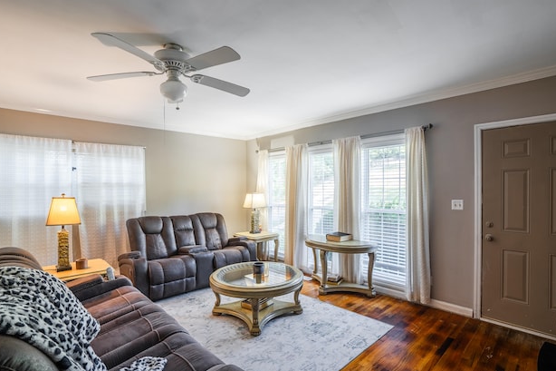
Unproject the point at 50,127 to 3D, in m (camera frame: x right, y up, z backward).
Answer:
(-3.04, 0.77, -3.76)

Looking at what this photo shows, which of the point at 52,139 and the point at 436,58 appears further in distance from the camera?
the point at 52,139

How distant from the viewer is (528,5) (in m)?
1.71

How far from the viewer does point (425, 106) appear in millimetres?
3371

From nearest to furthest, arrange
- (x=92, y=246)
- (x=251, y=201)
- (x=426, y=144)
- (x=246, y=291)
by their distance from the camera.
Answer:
(x=246, y=291) → (x=426, y=144) → (x=92, y=246) → (x=251, y=201)

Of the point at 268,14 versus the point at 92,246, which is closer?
the point at 268,14

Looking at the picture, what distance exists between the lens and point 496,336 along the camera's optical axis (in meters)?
2.64

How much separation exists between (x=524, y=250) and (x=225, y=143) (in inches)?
184

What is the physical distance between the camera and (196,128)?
5.03 meters

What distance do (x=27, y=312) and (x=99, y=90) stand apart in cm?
276

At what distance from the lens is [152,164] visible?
15.2ft

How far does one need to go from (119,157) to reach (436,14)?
4.22 meters

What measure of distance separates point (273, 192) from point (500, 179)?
134 inches

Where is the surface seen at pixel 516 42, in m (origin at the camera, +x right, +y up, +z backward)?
(1.78, 1.07, -2.13)

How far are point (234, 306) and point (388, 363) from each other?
158cm

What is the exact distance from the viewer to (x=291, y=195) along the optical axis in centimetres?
477

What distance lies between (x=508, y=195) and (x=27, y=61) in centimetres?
455

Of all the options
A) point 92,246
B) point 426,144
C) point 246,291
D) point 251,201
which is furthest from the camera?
point 251,201

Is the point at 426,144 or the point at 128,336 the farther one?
the point at 426,144

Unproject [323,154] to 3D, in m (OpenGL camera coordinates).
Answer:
(0.72, 0.49, -4.49)

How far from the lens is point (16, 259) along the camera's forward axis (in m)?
1.94

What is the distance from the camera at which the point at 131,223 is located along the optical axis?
12.7 ft

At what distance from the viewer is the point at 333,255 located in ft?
13.7
